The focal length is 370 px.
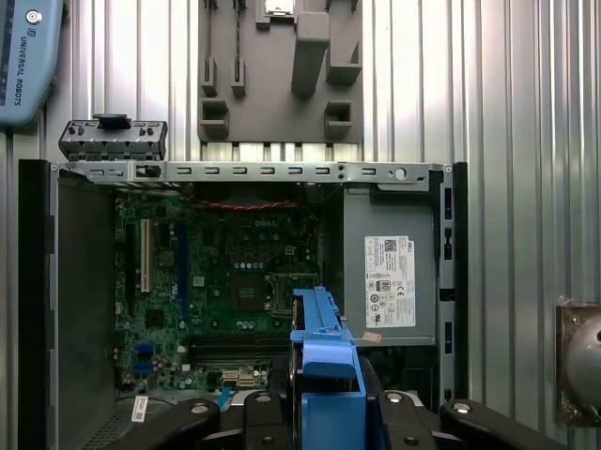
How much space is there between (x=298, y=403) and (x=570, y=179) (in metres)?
0.534

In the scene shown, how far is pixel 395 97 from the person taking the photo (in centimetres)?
48.2

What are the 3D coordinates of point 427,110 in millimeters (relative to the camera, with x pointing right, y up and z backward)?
(167, 157, -484)

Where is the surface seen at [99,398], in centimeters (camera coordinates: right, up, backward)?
(-21.8, -18.3, -39.7)

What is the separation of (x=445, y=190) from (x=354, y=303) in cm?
12.1

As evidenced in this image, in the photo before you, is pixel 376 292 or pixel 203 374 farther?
pixel 203 374

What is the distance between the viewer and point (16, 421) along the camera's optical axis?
453 mm

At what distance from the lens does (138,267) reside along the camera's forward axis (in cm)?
43.9

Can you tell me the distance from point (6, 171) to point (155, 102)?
7.94 inches

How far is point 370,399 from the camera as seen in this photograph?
4.65 inches

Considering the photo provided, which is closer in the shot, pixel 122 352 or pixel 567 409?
pixel 122 352

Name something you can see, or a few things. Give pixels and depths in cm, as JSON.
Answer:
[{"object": "motherboard", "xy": [235, 271], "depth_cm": 44.8}, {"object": "grey power-supply box", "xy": [390, 281], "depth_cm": 31.5}]

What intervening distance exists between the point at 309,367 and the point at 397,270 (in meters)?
0.211

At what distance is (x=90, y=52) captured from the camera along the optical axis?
1.517 ft

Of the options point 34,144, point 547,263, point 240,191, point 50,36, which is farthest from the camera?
point 547,263

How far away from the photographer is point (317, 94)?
0.468m

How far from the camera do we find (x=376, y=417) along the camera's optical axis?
0.358 ft

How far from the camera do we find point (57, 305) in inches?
11.57
